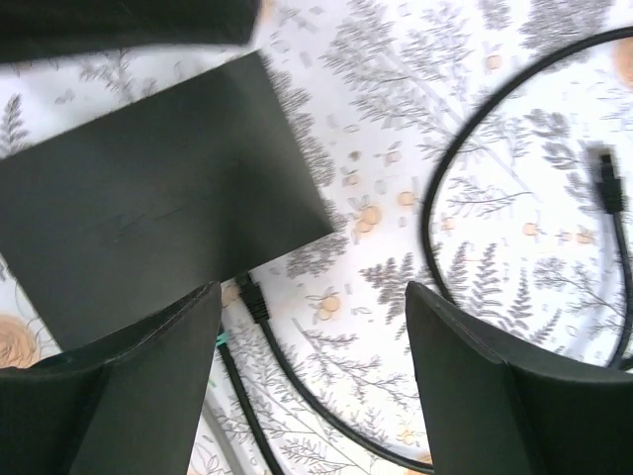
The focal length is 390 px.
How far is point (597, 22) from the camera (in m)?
0.236
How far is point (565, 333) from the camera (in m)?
0.270
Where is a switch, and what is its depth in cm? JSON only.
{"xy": [159, 198], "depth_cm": 19.5}
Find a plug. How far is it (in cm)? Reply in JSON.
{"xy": [252, 298], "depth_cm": 22.2}
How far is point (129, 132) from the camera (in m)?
0.188
